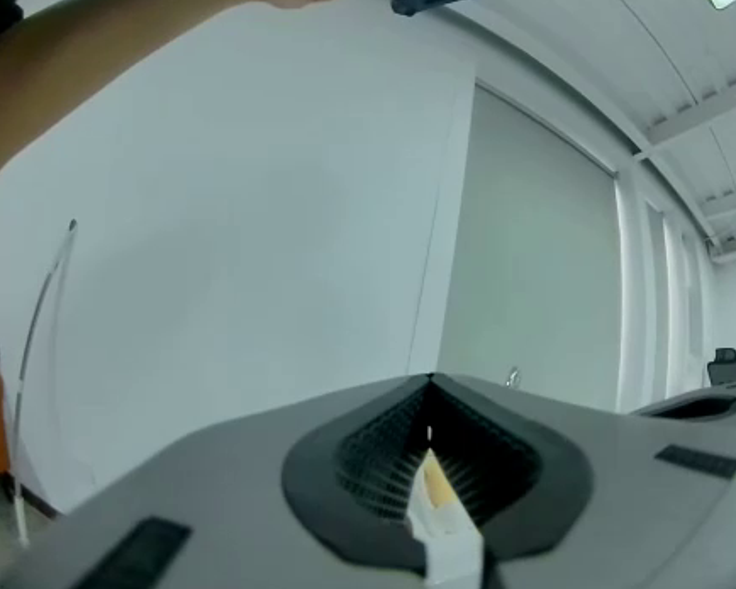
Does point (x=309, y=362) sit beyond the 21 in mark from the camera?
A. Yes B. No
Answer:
A
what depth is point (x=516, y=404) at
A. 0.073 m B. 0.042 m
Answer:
A
